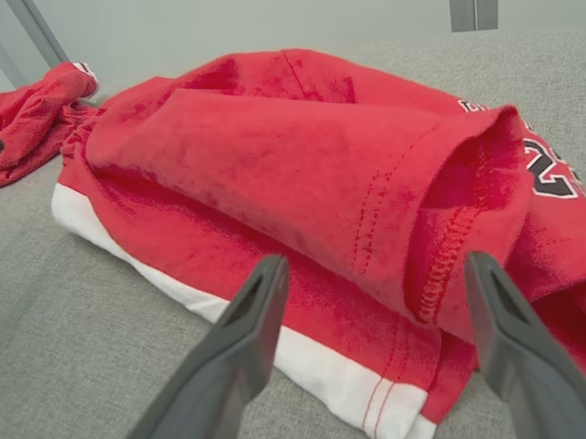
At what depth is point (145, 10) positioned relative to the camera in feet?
3.191

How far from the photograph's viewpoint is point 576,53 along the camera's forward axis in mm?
280

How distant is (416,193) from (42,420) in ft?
0.650

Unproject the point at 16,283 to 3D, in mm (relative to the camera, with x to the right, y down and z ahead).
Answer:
(-166, 39, 289)

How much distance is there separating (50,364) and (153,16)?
0.908 metres

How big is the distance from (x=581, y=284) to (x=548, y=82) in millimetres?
185

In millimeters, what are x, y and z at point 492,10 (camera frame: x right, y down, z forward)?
(302, -319, 635)

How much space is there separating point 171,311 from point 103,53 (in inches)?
42.50

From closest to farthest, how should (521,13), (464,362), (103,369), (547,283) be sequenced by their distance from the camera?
(547,283) → (464,362) → (103,369) → (521,13)

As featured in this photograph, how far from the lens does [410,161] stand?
0.122 meters

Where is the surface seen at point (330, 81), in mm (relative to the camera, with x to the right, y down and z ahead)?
(17, -62, 199)

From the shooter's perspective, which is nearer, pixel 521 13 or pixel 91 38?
pixel 521 13

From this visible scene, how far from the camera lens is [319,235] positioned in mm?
141

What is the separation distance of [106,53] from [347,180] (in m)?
1.150

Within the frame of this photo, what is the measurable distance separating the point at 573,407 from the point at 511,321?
0.020 meters

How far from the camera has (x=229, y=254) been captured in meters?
0.209

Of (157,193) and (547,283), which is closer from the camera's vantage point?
(547,283)

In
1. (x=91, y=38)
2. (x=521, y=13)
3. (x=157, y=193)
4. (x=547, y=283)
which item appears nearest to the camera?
(x=547, y=283)

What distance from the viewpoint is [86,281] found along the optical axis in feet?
0.863

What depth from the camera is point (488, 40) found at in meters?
0.346

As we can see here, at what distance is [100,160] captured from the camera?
249 millimetres

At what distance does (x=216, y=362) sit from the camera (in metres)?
0.079

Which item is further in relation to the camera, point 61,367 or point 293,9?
point 293,9
